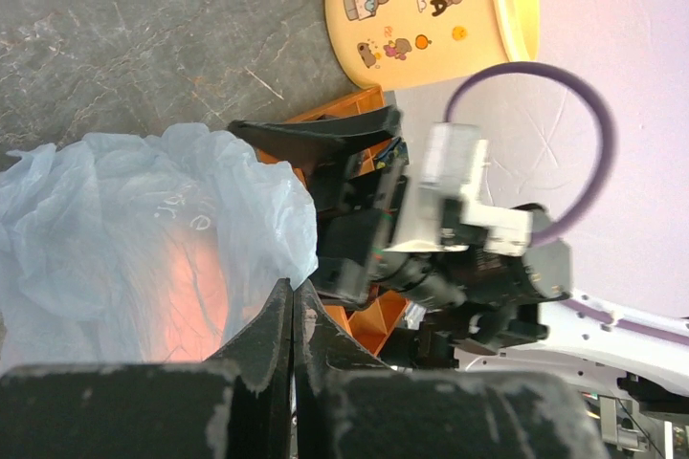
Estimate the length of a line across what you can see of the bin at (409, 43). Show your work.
Physical span ~ 30.0 cm
Edges: (332, 45), (537, 45)
Span in the image = 537 - 332 = 205 px
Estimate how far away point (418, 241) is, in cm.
22.7
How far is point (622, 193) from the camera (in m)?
0.682
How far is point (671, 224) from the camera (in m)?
0.662
